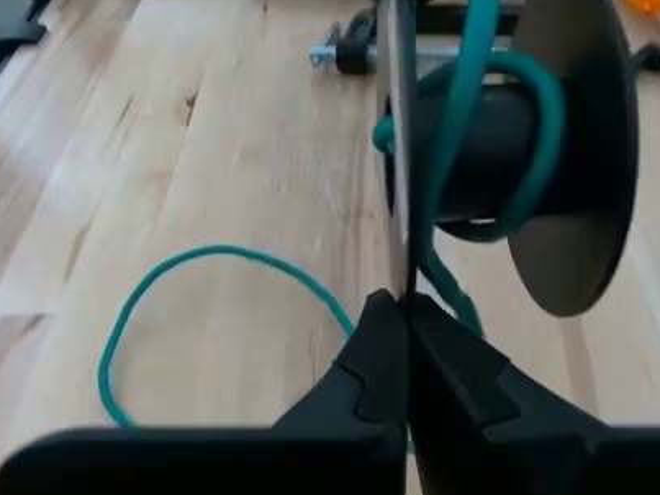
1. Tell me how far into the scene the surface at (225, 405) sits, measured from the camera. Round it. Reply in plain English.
Close to 10 in.
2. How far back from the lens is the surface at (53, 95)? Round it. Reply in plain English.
I'd estimate 17 in.
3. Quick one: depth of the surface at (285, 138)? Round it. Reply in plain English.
The surface at (285, 138) sits about 14 in away.
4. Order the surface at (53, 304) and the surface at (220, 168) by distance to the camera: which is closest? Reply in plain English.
Closer: the surface at (53, 304)
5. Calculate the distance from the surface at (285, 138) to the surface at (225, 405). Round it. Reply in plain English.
Roughly 7 in.
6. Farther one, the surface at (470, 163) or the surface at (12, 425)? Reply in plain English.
The surface at (12, 425) is the farther one.
